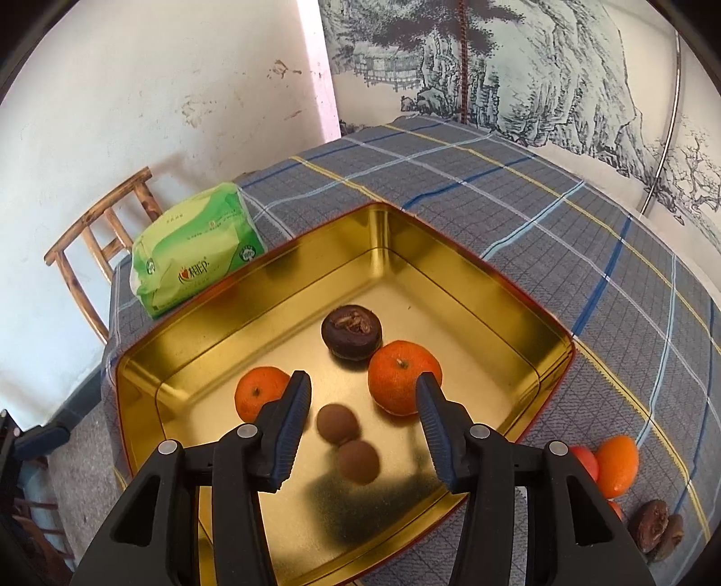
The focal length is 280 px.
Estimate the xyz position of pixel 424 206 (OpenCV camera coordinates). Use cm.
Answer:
(6.8, -10.6, 28.0)

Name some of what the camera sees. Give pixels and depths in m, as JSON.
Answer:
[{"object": "glossy gold tin", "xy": [473, 289], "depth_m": 0.173}]

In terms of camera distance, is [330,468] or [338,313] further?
[338,313]

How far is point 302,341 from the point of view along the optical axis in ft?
0.631

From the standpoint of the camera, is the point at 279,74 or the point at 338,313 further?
the point at 279,74

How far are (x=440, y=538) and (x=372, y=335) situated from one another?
128 millimetres

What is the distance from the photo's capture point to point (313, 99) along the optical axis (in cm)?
80.8

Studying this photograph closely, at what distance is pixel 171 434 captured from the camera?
150mm

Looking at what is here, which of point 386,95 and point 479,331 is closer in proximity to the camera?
point 479,331

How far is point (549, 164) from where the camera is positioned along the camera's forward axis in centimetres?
35.9

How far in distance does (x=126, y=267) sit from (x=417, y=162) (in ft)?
1.452

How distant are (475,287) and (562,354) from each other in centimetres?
7.2

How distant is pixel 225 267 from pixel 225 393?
0.366ft

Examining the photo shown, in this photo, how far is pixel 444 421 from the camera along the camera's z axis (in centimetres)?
8.3

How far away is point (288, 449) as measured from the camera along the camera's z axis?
0.261 ft

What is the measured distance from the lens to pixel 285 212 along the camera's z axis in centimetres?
29.4

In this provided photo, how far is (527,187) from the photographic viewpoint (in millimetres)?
303

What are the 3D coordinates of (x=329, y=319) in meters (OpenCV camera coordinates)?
(-0.020, 0.008, 0.173)
